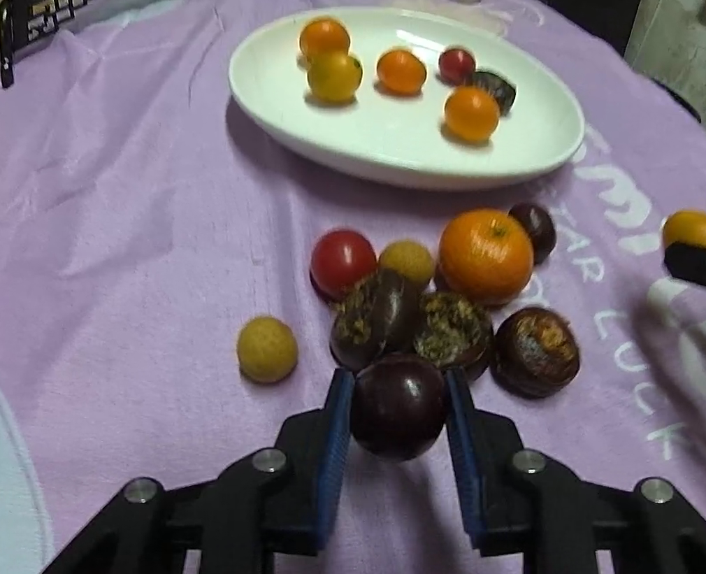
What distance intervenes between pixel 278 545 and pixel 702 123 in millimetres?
1755

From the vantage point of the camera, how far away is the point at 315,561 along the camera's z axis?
0.410 feet

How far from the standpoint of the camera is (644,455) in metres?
0.149

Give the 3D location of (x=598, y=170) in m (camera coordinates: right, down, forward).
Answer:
(0.180, -0.086, 0.273)

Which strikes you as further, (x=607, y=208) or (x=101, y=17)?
(x=101, y=17)

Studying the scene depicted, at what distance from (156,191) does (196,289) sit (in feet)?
0.251

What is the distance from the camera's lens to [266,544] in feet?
0.212

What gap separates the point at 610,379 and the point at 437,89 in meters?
0.248

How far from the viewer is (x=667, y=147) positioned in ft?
1.012

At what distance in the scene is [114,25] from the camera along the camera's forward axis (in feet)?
1.329

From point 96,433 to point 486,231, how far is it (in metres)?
0.187

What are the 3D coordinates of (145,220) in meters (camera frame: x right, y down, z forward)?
(-0.112, -0.034, 0.210)

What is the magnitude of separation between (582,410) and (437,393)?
9.4cm

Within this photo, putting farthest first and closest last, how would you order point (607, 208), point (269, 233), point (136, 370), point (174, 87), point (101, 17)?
point (101, 17) > point (174, 87) > point (607, 208) > point (269, 233) > point (136, 370)

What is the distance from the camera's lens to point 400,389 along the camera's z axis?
0.387 ft

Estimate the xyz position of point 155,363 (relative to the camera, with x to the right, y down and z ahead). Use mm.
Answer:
(-83, 32, 165)

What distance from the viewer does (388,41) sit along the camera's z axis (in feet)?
1.135

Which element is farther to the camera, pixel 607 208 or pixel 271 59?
pixel 271 59

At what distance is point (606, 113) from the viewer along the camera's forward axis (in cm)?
32.9

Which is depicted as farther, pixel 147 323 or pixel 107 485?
pixel 147 323

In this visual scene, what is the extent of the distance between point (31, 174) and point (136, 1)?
1.225 feet

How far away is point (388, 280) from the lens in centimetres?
16.2

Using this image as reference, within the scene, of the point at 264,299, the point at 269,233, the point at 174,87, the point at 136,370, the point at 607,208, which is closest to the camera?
the point at 136,370
